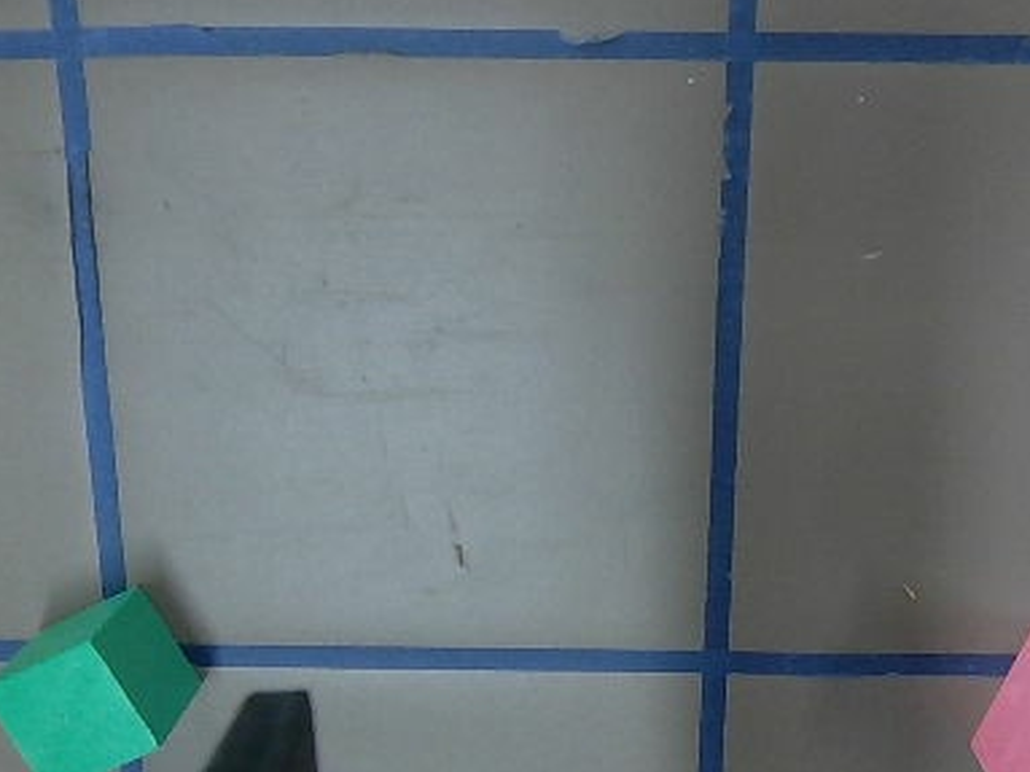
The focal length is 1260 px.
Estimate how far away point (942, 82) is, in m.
0.446
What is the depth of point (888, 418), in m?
0.478
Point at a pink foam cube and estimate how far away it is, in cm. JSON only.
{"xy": [1025, 738], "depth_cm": 46.9}
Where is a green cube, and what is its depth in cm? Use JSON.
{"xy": [92, 692], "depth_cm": 45.3}
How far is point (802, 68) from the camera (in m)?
0.445
